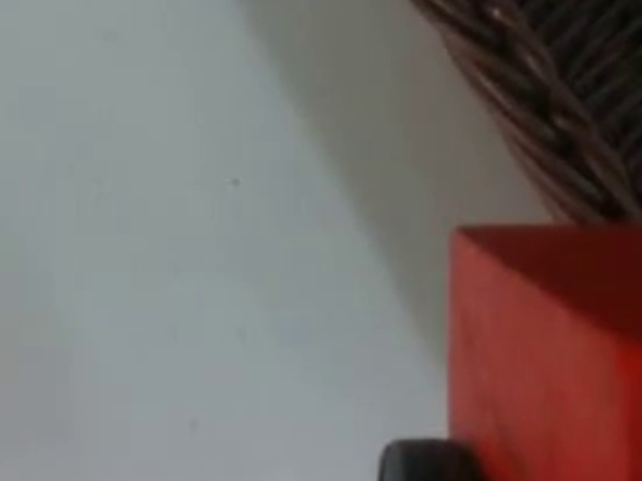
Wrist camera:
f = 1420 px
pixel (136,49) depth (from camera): 33.2 centimetres
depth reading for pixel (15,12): 32.8 centimetres
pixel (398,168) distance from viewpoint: 33.7 centimetres
